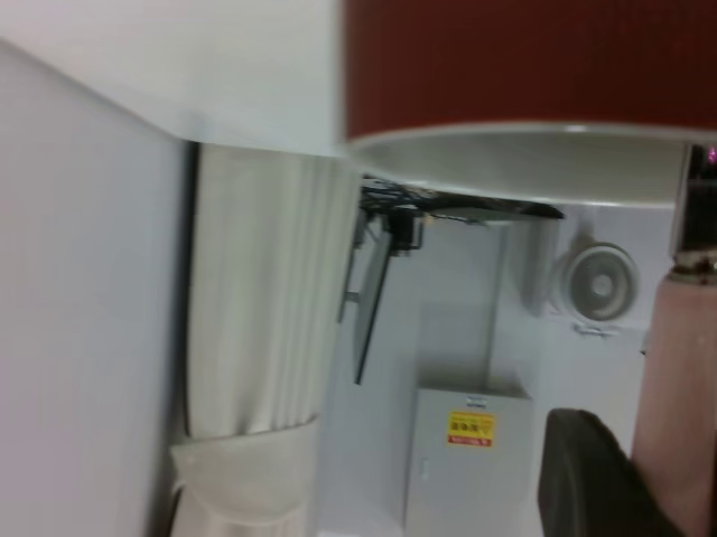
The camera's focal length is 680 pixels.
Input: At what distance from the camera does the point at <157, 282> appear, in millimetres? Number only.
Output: 694
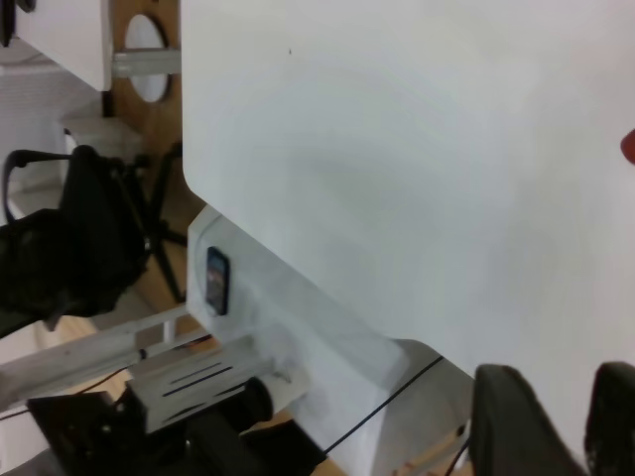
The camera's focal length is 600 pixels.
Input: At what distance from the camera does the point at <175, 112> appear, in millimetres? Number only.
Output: 2354
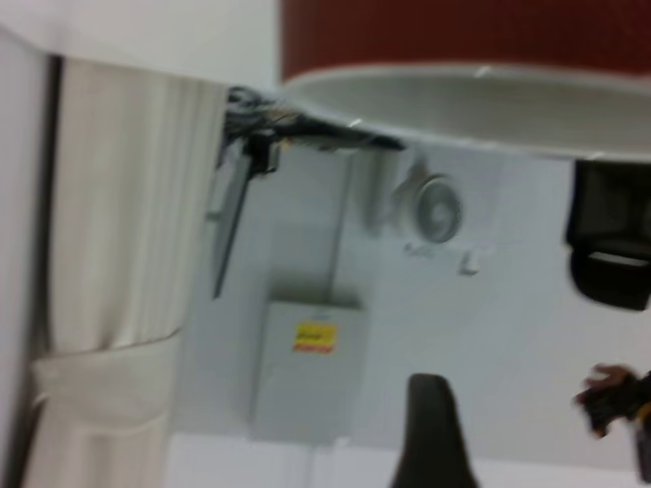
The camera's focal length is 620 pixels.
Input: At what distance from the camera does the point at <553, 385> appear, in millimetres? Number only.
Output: 3159
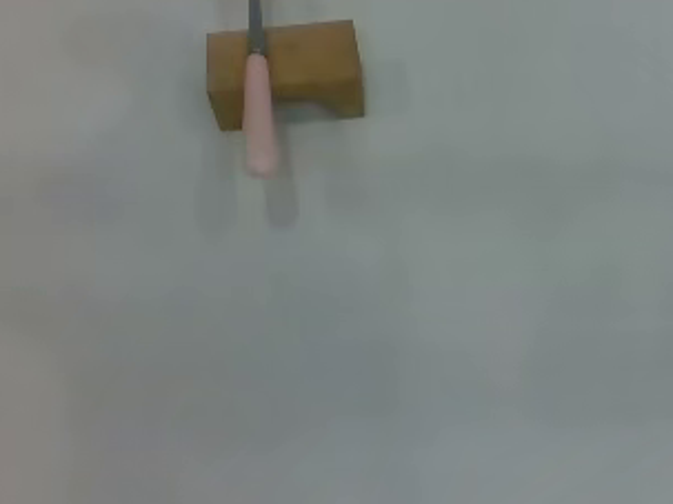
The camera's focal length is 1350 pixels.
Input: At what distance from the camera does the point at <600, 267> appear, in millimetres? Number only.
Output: 543
